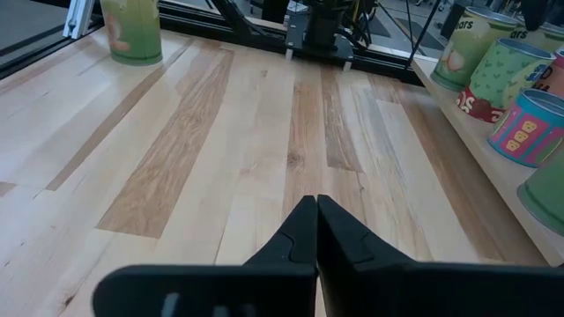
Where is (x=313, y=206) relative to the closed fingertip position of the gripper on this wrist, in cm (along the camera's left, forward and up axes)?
(0.1, -1.6, 0.4)

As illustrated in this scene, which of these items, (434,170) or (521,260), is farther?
(434,170)

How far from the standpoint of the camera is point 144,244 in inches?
8.03

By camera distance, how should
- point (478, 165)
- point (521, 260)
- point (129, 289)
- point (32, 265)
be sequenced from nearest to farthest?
1. point (129, 289)
2. point (32, 265)
3. point (521, 260)
4. point (478, 165)

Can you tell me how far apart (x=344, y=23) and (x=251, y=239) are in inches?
19.07

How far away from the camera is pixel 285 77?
0.455m

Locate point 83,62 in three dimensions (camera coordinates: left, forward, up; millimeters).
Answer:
(268, 377, 131)

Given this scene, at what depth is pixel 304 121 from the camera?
1.208 feet

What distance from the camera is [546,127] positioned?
270mm

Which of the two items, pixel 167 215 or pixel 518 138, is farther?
pixel 518 138

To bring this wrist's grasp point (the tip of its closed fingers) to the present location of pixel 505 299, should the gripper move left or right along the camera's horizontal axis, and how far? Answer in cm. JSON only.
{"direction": "right", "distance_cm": 1.7}

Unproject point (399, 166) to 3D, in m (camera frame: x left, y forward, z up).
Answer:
(-0.133, 0.331, -0.007)

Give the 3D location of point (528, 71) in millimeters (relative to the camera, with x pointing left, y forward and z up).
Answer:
(-270, 315, 99)

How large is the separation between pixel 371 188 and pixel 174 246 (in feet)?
0.633

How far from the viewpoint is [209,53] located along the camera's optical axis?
1.544 feet

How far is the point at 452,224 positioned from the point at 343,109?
8.08 inches

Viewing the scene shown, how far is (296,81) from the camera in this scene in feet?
1.480

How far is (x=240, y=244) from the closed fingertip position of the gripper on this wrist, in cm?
12.7

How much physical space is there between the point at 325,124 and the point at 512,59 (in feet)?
0.717

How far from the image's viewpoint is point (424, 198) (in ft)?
0.977

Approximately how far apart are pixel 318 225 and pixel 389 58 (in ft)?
1.810

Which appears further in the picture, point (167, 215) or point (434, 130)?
point (434, 130)

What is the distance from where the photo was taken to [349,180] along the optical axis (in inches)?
11.72

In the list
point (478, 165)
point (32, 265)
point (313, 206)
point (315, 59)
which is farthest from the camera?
point (315, 59)

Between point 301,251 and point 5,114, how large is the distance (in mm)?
354

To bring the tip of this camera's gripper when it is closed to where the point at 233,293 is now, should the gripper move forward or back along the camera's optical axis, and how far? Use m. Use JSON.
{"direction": "back", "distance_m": 0.073}

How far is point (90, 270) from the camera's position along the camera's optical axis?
0.602 ft
